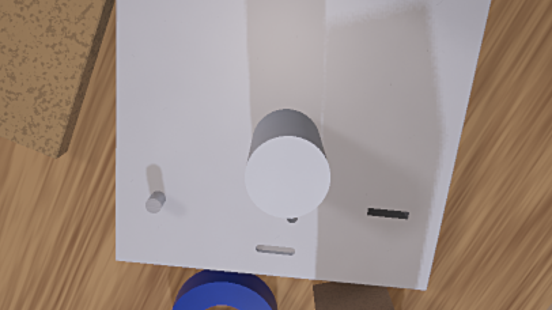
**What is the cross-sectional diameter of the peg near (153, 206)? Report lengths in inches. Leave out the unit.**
0.3

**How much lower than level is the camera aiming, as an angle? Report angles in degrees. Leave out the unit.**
75

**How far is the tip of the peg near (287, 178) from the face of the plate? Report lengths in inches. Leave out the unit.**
2.2

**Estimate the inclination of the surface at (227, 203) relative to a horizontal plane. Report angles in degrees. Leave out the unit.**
0

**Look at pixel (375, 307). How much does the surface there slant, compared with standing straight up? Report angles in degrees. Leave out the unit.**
0

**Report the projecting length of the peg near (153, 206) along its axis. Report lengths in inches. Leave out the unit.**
0.5

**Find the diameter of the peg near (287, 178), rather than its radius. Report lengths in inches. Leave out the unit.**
1.3

